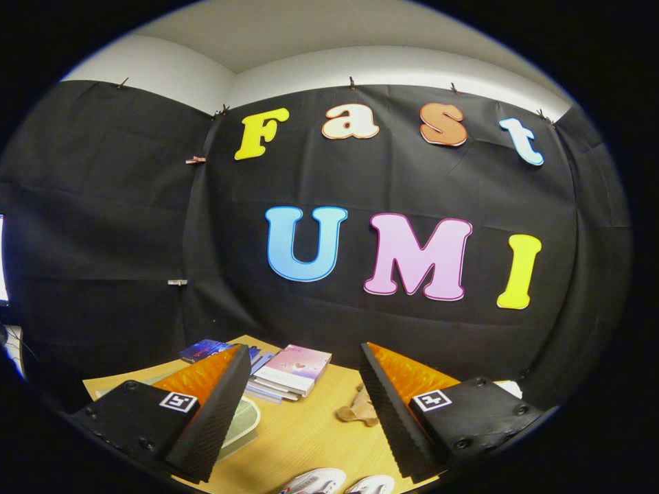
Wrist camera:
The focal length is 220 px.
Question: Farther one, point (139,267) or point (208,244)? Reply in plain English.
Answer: My answer is point (208,244).

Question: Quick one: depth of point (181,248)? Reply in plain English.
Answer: Approximately 0.983 m.

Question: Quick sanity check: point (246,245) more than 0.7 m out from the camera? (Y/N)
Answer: Y

